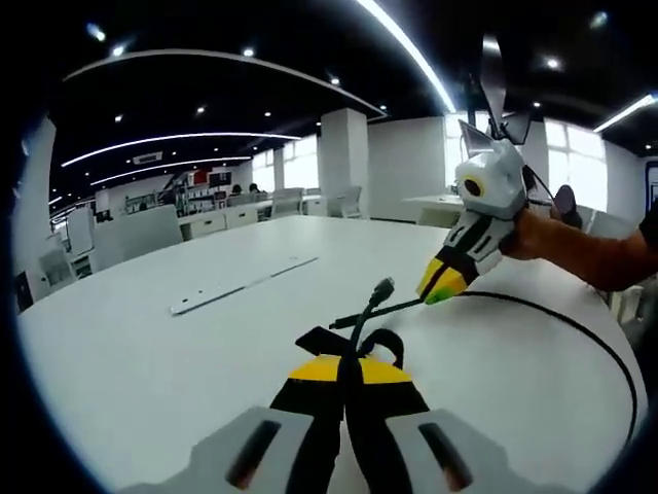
I'm checking: point (438, 173) further than 2000 millimeters from the camera? Yes or no?

Yes

I'm checking: point (404, 288) further than 120 millimeters from the camera? Yes or no?

Yes

I'm checking: point (522, 207) further than 110 millimeters from the camera? Yes or no?

Yes

I'm checking: point (339, 290) further than 450 millimeters from the camera? Yes or no?

No

I'm checking: point (368, 273) further than 700 millimeters from the camera? Yes or no?

No

I'm checking: point (259, 395) further than 70 millimeters from the camera? Yes or no?

Yes

